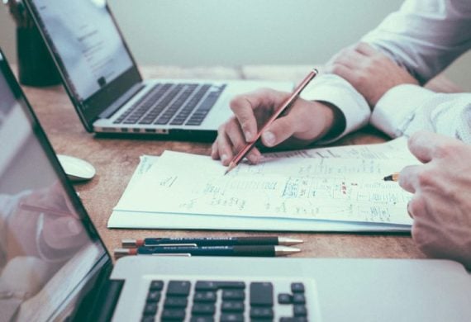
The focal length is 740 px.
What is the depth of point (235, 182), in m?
0.640
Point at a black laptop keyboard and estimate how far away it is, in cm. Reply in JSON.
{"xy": [173, 105], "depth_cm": 82.9}
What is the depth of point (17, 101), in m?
0.487
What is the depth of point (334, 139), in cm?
75.3
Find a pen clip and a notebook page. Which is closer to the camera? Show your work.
Pen clip: at (172, 244), depth ≈ 55.0 cm
Notebook page: at (273, 188), depth ≈ 62.7 cm
Depths: 55.0 < 62.7
Answer: pen clip
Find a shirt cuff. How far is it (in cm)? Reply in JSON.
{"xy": [340, 101], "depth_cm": 77.3}
